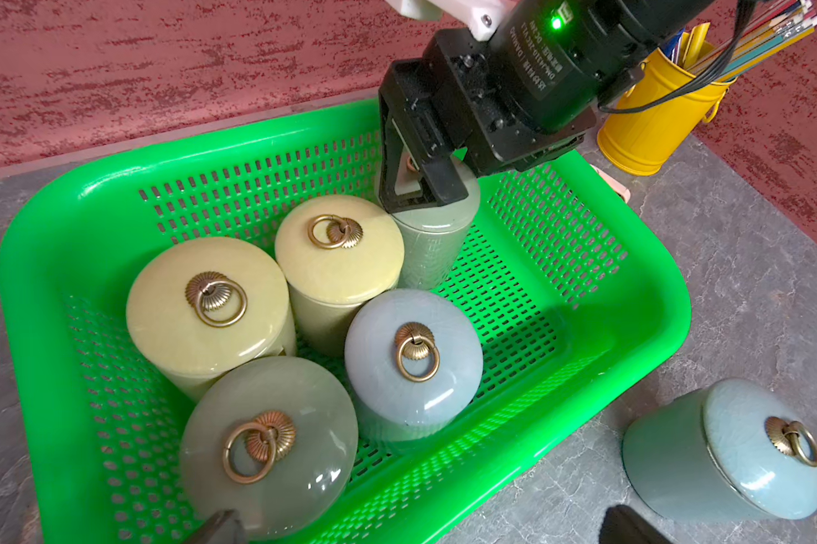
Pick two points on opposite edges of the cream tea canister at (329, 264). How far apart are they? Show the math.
True size ≈ 7.4 cm
Edges: (279, 225), (372, 298)
Apparent size = √((372 − 279)² + (298 − 225)²) = 118 px
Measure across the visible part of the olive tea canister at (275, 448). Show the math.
True size ≈ 7.9 cm
Edges: (192, 413), (347, 479)
Apparent size = √((347 − 192)² + (479 − 413)²) = 168 px
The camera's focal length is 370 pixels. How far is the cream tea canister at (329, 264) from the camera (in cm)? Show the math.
Depth = focal length × true size / apparent size = 370 × 7.4 / 118 = 23.2 cm
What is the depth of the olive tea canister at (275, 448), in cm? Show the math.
Depth = focal length × true size / apparent size = 370 × 7.9 / 168 = 17.4 cm
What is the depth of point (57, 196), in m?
0.21
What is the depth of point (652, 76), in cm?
40.8
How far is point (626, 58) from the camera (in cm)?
15.5
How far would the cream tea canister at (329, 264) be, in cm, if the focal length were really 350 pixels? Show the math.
Depth = focal length × true size / apparent size = 350 × 7.4 / 118 = 21.9 cm
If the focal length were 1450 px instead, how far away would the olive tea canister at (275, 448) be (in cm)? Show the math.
Depth = focal length × true size / apparent size = 1450 × 7.9 / 168 = 68.2 cm
